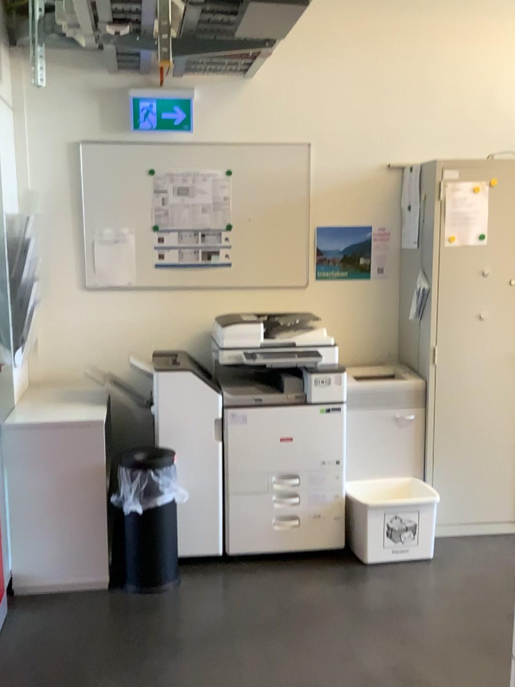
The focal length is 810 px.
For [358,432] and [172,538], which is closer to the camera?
[172,538]

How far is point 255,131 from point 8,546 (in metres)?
2.40

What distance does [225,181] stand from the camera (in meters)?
4.27

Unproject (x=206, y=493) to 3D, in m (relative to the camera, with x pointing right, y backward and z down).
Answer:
(-0.24, -3.78, 0.70)

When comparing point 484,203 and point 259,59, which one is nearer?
point 259,59

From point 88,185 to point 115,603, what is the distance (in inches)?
81.9

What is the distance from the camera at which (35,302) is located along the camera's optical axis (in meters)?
4.23

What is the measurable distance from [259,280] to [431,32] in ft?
5.18

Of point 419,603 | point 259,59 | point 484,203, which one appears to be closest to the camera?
point 419,603

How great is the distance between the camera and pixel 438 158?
4.37 m

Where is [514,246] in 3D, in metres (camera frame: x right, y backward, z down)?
(1.29, -4.09, -0.49)

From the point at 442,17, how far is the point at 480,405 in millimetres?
2049

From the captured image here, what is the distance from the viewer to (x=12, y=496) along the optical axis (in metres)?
3.46

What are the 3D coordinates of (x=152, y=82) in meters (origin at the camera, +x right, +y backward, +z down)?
(-0.54, -4.23, -1.35)

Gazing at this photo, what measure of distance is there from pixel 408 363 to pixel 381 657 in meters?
1.72

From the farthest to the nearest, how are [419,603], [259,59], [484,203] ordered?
1. [484,203]
2. [259,59]
3. [419,603]

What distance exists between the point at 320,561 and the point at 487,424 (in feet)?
3.68

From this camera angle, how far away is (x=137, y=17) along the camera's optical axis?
2843 millimetres

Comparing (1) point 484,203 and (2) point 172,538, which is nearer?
(2) point 172,538

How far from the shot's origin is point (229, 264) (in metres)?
4.35

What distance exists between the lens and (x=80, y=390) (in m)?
4.03

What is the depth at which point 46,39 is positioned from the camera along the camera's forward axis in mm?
3956

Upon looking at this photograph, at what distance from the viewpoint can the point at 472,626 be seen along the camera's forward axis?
320cm
